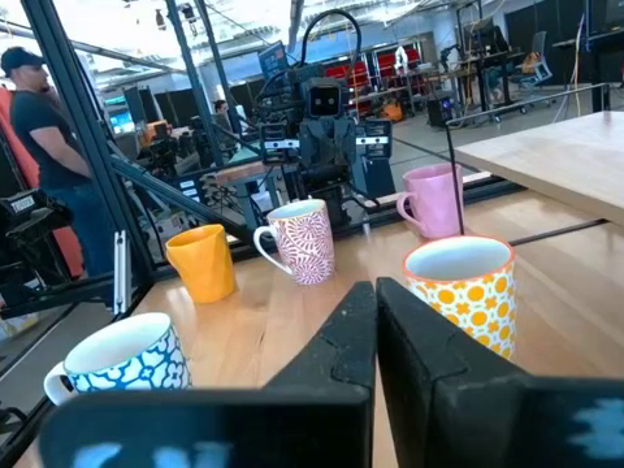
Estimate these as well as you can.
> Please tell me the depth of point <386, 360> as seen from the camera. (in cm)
About 8.6 cm
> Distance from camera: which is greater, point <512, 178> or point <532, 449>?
Point <512, 178>
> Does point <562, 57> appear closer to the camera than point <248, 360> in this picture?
No
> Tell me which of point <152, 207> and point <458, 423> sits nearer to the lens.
Point <458, 423>
